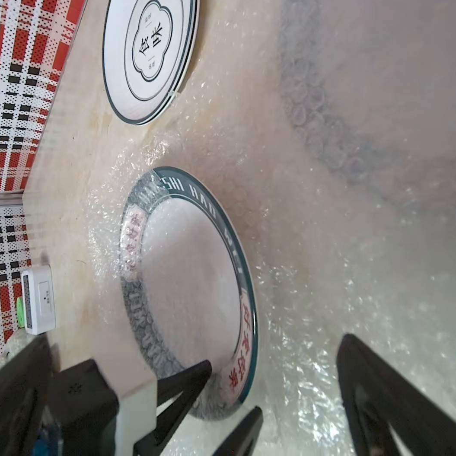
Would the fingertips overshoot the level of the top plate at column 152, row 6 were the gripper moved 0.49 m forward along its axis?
Yes.
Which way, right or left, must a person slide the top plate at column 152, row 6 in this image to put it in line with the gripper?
right
